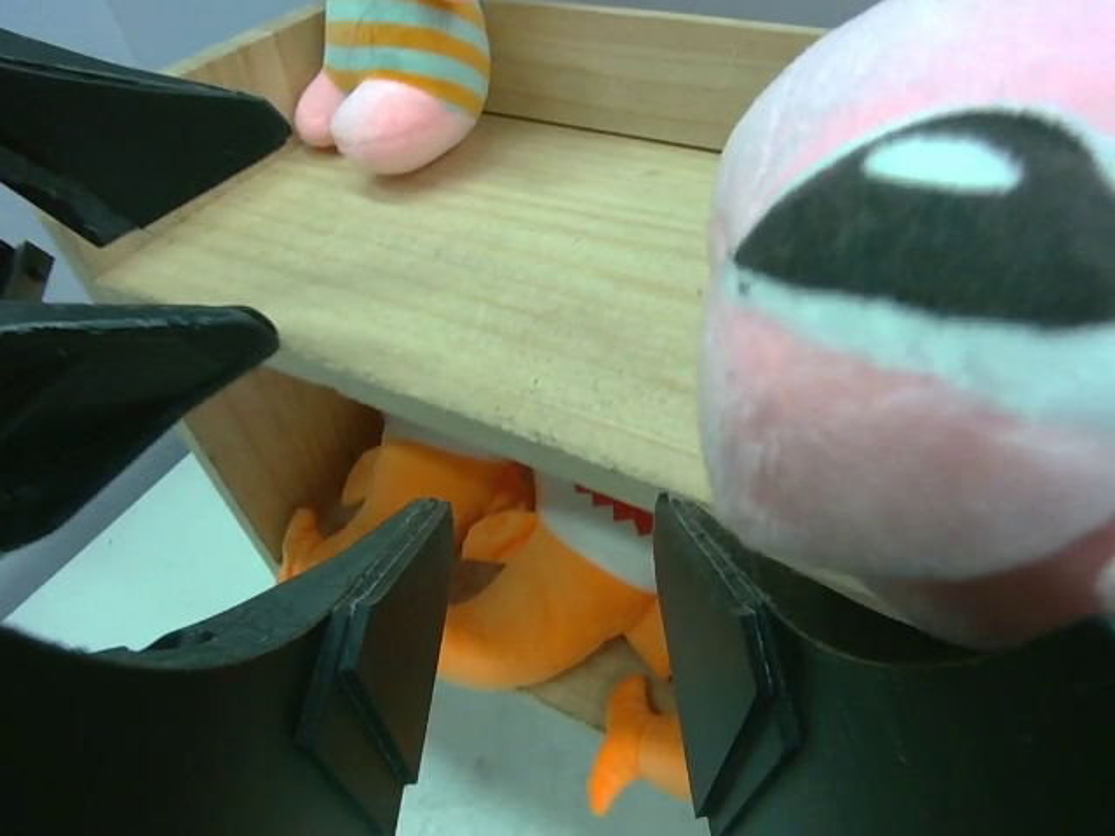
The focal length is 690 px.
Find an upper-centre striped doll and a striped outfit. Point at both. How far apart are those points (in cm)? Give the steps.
Upper-centre striped doll: pixel (396, 94), depth ≈ 27.9 cm
Striped outfit: pixel (427, 44), depth ≈ 27.9 cm
Offset across the image ≈ 2.4 cm
Depth offset = 27.9 - 27.9 = 0.0 cm
Distance = √(offset across the image² + depth offset²) = √(2.4² + 0.0²) = 2.4 cm
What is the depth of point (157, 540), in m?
0.703
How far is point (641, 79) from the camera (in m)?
0.306
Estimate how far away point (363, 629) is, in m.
0.084
